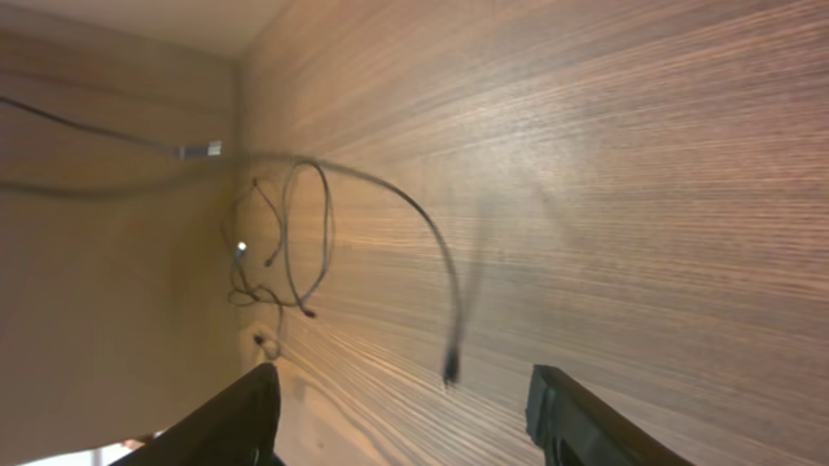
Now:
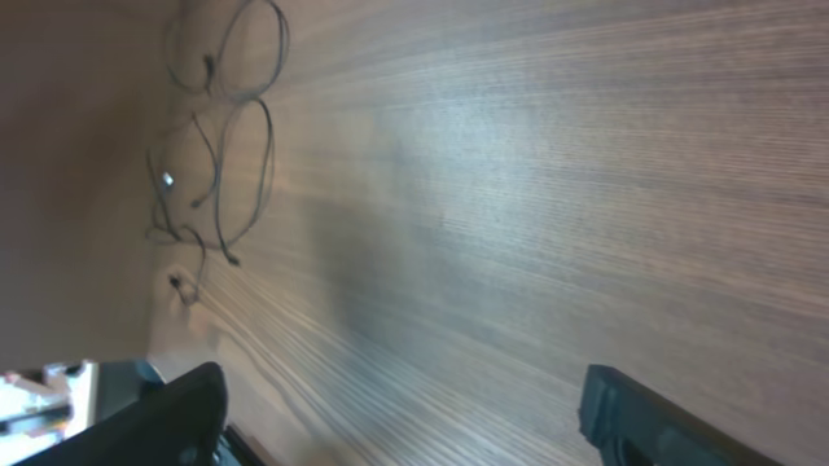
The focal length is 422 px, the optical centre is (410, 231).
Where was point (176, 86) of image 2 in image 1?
[238, 160]
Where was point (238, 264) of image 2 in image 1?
[315, 317]
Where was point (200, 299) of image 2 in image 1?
[282, 354]
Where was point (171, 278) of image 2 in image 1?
[255, 337]
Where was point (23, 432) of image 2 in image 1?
out of view
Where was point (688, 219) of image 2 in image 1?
[757, 226]
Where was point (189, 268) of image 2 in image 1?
[269, 325]
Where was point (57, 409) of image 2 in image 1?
out of view
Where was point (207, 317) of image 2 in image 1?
[292, 370]
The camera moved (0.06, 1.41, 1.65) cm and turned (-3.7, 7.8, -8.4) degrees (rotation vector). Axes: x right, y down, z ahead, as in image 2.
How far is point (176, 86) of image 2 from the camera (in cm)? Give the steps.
In image 1: (238, 160)
Lens distortion: small
Corrected for the turn = (238, 160) rotated by (3.7, -7.8, 8.4) degrees = (179, 95)
Shift in y = 95 − 86 = 9 px, too small to triangulate
Depth by eye ≈ 80.2 cm
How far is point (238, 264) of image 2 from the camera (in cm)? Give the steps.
In image 1: (315, 317)
Lens distortion: small
Corrected for the turn = (315, 317) rotated by (3.7, -7.8, 8.4) degrees = (244, 273)
Shift in y = 273 − 264 = 9 px, too small to triangulate
Depth by eye ≈ 60.1 cm
